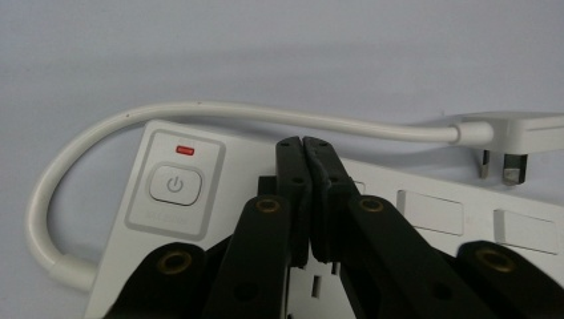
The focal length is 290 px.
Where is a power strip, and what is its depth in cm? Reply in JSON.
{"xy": [198, 169], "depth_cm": 10.9}
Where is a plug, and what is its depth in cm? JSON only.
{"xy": [527, 130], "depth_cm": 12.4}
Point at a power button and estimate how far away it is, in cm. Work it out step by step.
Location: (174, 186)
Opposite edges: (152, 180), (199, 190)
Apparent size = sqrt((199 - 152)**2 + (190 - 180)**2) = 48 px
Physical size ~ 1.7 cm
Depth = focal length * physical size / apparent size = 290 * 1.7 / 48 = 10.3 cm
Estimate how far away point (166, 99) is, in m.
0.143
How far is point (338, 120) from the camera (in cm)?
12.9
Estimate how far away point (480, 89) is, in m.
0.170
